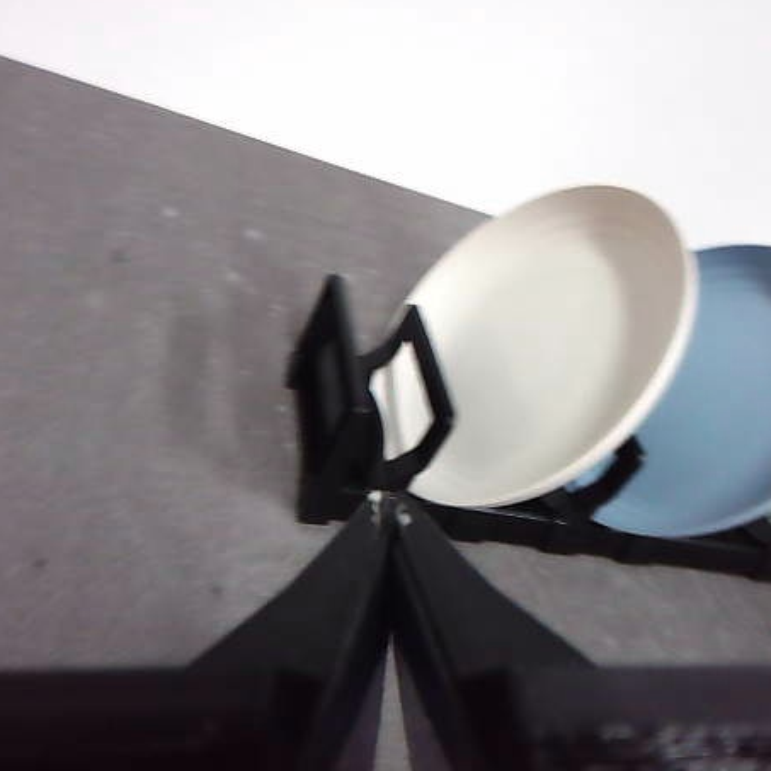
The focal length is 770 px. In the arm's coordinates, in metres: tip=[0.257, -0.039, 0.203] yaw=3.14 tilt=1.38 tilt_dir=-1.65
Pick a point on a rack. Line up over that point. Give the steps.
Rack: pixel (344, 465)
Spot straight below the gripper: below the image
Error right in the image ≈ 0.037 m
Error up in the image ≈ 0.197 m
Image right, in the arm's axes = (cos(yaw), sin(yaw)) = (cos(3.14), sin(3.14)) = (-1.000, 0.002)
Image up, in the arm's axes = (-sin(yaw), cos(yaw)) = (-0.002, -1.000)
Move = error right * image right + error up * image up = 0.037 * (-1.000, 0.002) + 0.197 * (-0.002, -1.000) = (-0.037, -0.197) m
Target = tip + move = (0.257, -0.039) + (-0.037, -0.197) = (0.220, -0.236) m
Length of the move = sqrt((-0.037)^2 + (-0.197)^2) = 0.200 m
Lined up already (within 0.02 m)? 0.200 >= 0.02, so no
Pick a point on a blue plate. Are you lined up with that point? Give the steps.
Blue plate: pixel (763, 404)
Spot straight below the gripper: below the image
Error right in the image ≈ 0.262 m
Error up in the image ≈ 0.267 m
Image right, in the arm's axes = (cos(yaw), sin(yaw)) = (cos(3.14), sin(3.14)) = (-1.000, 0.002)
Image up, in the arm's axes = (-sin(yaw), cos(yaw)) = (-0.002, -1.000)
Move = error right * image right + error up * image up = 0.262 * (-1.000, 0.002) + 0.267 * (-0.002, -1.000) = (-0.263, -0.266) m
Target = tip + move = (0.257, -0.039) + (-0.263, -0.266) = (-0.006, -0.305) m
Length of the move = sqrt((-0.263)^2 + (-0.266)^2) = 0.374 m
Lined up (within 0.02 m)? 0.374 >= 0.02, so no
